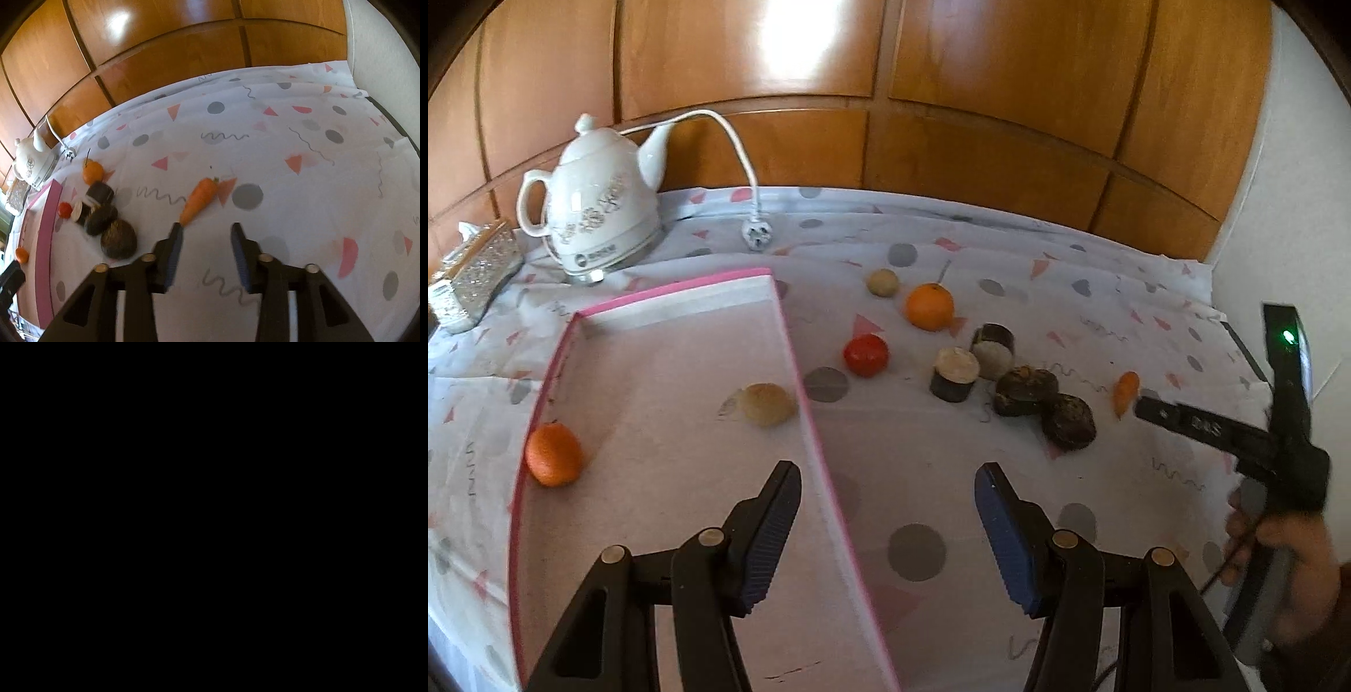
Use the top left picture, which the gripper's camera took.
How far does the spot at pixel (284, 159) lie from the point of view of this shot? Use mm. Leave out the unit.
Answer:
166
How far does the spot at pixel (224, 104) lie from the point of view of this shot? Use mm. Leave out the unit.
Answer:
248
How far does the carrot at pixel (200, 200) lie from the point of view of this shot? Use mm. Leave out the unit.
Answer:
148
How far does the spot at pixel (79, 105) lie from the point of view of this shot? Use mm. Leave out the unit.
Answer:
329
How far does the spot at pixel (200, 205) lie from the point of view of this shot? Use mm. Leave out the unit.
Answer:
148
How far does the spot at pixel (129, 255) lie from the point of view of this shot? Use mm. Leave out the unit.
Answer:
133
